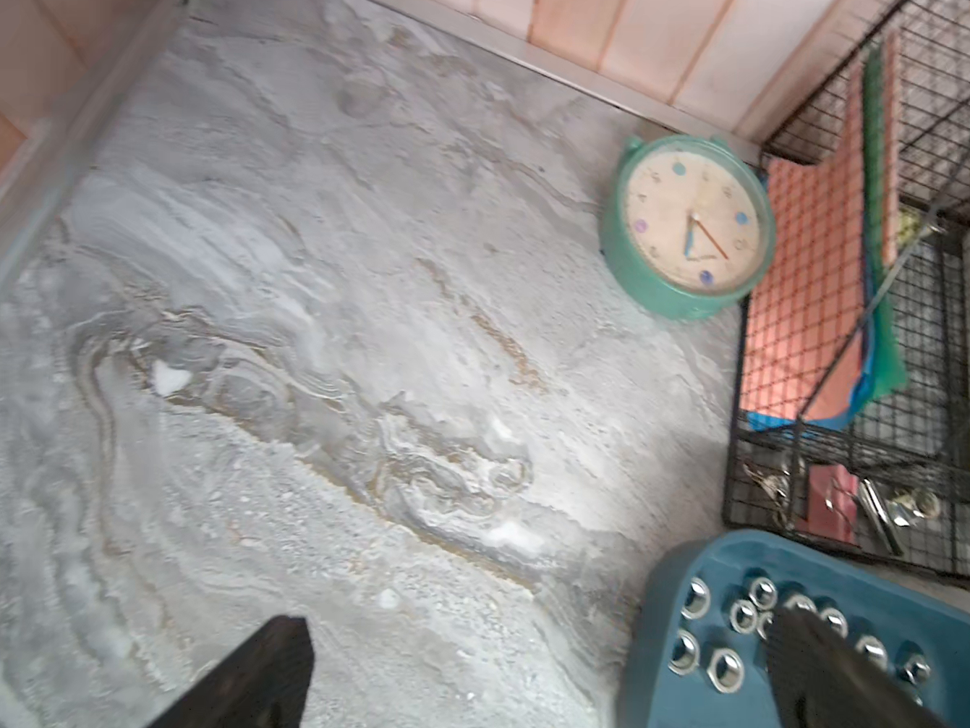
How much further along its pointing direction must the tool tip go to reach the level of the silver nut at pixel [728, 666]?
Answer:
126 millimetres
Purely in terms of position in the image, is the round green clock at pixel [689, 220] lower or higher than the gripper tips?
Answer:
higher
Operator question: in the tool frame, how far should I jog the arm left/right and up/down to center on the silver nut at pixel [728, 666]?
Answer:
right: 118 millimetres and down: 214 millimetres
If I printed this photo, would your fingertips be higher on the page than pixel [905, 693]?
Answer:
yes
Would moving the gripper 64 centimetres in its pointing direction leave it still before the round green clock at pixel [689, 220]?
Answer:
no
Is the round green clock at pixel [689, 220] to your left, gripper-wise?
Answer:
no
